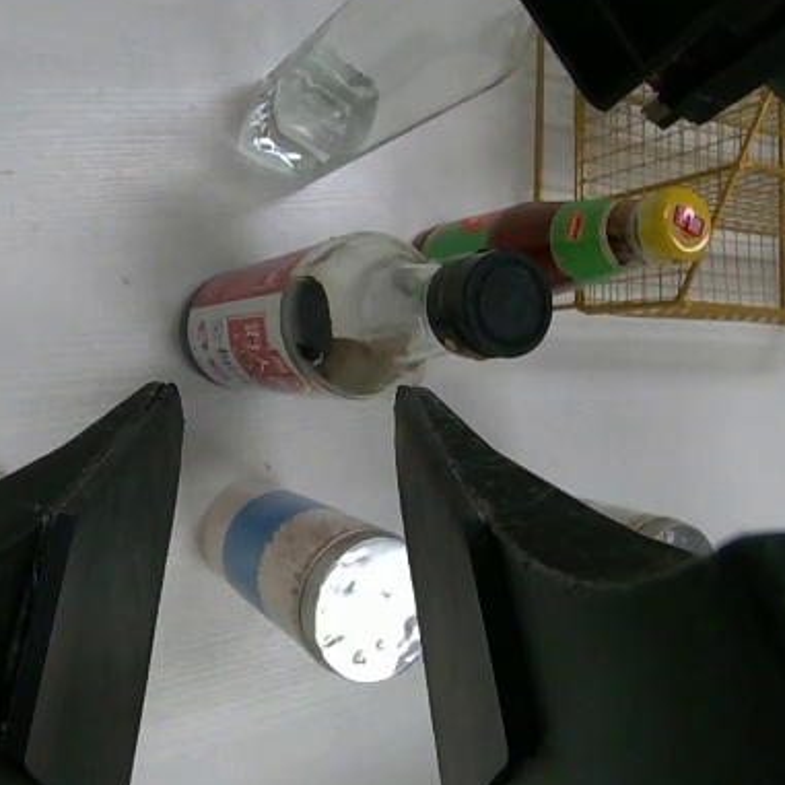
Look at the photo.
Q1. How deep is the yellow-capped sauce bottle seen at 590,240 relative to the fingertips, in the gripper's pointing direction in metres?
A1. 0.177 m

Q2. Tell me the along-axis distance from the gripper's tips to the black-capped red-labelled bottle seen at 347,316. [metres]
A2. 0.097 m

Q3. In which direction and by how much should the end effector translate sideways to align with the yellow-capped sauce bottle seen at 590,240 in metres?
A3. Right 0.131 m

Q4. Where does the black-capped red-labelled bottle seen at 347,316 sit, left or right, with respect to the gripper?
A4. Right

